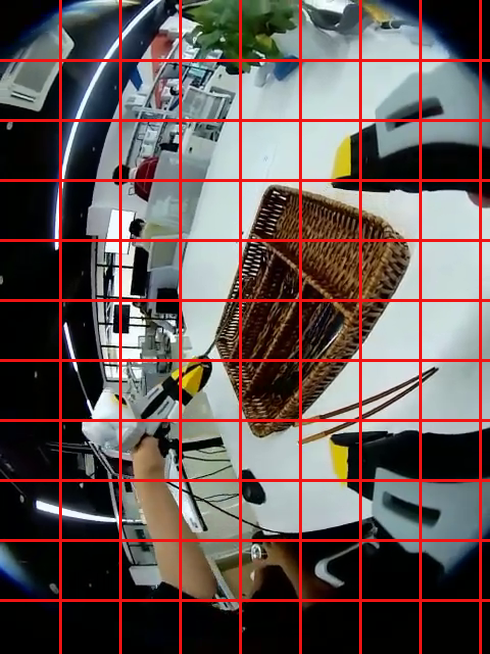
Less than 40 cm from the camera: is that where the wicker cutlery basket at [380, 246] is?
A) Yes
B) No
A) Yes
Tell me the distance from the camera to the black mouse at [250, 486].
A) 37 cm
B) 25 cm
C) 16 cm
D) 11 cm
A) 37 cm
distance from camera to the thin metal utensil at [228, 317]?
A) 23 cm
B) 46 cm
B) 46 cm
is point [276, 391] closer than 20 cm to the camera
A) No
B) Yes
A) No
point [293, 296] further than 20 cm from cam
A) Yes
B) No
A) Yes
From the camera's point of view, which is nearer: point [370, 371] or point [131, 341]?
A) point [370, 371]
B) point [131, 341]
A) point [370, 371]
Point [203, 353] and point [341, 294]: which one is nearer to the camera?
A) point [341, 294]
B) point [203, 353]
A) point [341, 294]
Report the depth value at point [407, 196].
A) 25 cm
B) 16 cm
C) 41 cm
B) 16 cm
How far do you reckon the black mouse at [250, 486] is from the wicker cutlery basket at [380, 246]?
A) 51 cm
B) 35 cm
A) 51 cm
